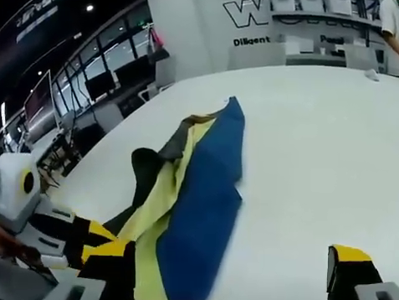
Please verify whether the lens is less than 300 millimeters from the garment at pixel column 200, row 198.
Yes
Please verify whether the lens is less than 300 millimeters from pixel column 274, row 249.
Yes
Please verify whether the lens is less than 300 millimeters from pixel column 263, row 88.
No
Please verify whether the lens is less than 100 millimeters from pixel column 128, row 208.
No
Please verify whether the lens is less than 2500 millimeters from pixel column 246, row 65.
Yes
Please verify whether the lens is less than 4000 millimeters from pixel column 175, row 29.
Yes
